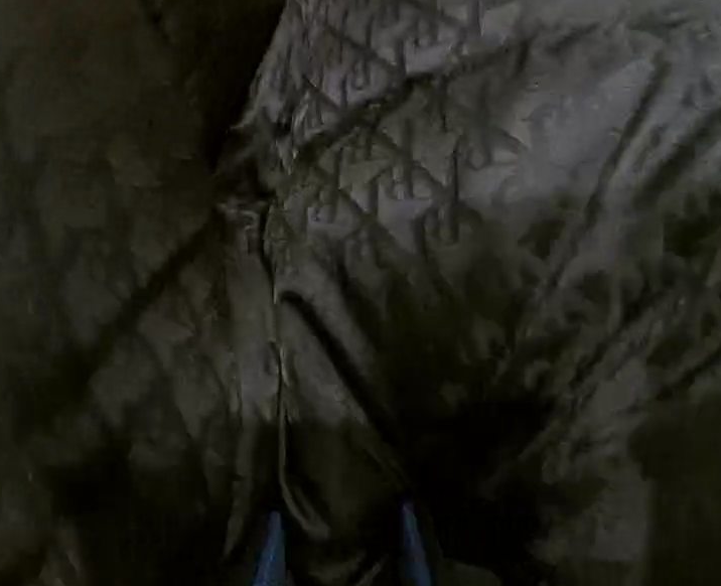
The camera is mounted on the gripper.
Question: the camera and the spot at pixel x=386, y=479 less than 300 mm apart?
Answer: yes

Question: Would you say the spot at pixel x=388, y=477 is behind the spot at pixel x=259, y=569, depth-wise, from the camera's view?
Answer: yes

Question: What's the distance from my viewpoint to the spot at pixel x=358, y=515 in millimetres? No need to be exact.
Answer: About 113 mm.

